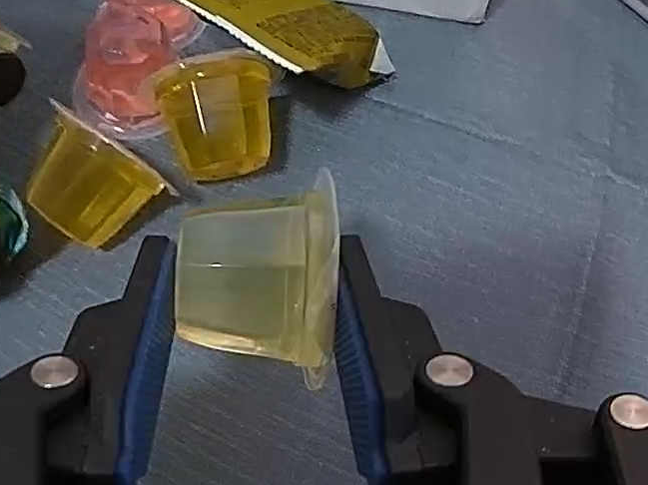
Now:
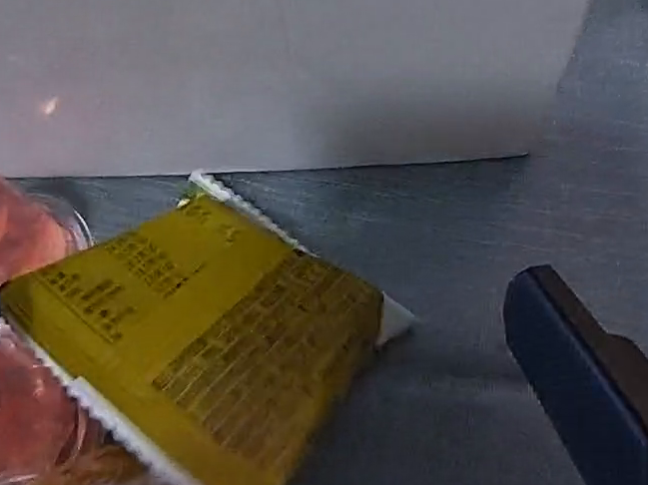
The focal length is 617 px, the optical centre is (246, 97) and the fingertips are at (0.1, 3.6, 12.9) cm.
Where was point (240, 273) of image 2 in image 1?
[305, 2]
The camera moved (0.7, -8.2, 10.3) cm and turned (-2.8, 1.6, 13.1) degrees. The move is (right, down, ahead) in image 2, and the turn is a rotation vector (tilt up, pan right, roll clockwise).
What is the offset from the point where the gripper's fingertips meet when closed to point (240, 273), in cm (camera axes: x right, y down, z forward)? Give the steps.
Same point in image 1: (305, 2)
Lens distortion: small
Without the rotation = (305, 2) rotated by (2.8, -1.6, -13.1) degrees = (262, -38)
Parallax in y = -38 − 273 = -311 px
Pixels from centre = -38 − 97 = -135 px
Depth = (focal length × move down − pixels from centre × move ahead) ÷ parallax = (617 × (-8.2) − (-135) × 10.3) ÷ (-311) = (-5059.4 − (-1390.5)) ÷ (-311) = -3668.9 ÷ (-311) = 11.8 cm
Right of the camera = (x − centre x) × depth ÷ focal length = (240 − 246) × 11.8 ÷ 617 = -0.1 cm
Down from the camera = (y − centre y) × depth ÷ focal length = (273 − 97) × 11.8 ÷ 617 = 3.4 cm
From the fingertips = (right, down, depth) − fingertips = (-0.1, 3.4, 11.8) − (0.1, 3.6, 12.9) = (-0.2, -0.2, -1.1) cm
Would closing now pinch that exact spot? yes
